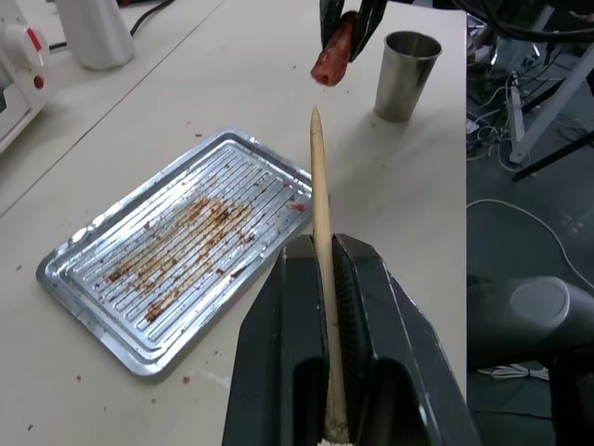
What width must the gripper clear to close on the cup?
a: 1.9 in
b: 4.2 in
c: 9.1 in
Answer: a
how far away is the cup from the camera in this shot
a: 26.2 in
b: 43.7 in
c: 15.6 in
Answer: c
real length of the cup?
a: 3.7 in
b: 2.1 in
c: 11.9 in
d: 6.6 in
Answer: a
